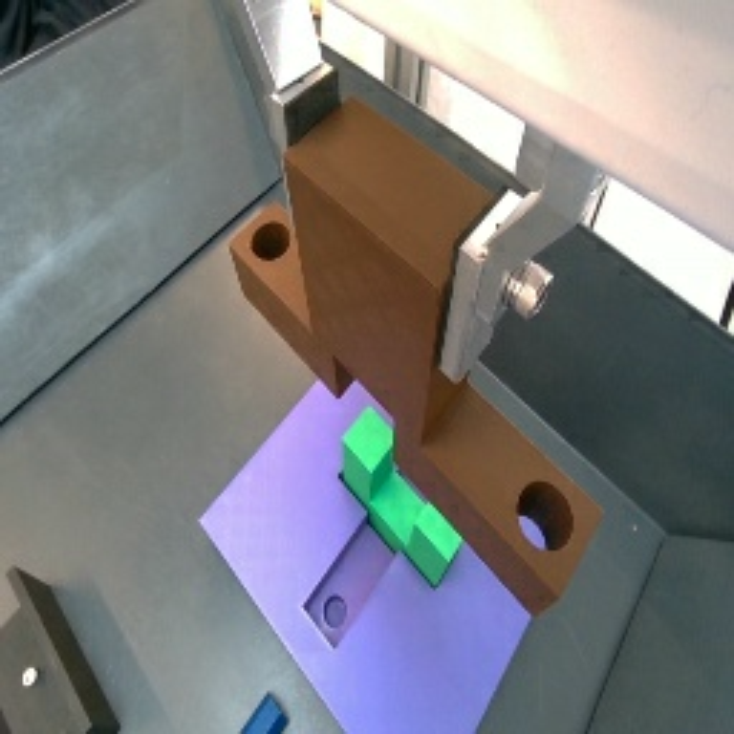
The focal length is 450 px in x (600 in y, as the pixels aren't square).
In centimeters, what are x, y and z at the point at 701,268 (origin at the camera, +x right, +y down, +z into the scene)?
(31.5, -6.8, 40.8)

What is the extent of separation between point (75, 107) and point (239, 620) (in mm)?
431

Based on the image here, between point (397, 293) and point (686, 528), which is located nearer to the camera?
point (397, 293)

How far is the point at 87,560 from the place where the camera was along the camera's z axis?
0.40 m

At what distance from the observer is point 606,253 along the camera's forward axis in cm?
36.7

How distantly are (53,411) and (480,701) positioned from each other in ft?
1.48

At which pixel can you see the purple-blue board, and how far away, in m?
(288, 517), 0.363 m

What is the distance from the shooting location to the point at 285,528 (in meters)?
0.36

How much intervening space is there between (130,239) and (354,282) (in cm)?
45.2

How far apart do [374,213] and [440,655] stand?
281 millimetres

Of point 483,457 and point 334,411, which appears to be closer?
point 483,457

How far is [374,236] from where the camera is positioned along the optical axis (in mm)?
120

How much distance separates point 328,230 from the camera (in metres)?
0.14

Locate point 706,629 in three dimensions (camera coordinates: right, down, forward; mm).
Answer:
(262, 148, 334)

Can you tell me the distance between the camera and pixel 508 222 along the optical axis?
0.329 ft

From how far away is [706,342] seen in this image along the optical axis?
0.33 meters

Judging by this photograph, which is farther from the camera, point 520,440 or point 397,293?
point 520,440

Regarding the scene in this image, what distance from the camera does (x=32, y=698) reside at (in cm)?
35.0
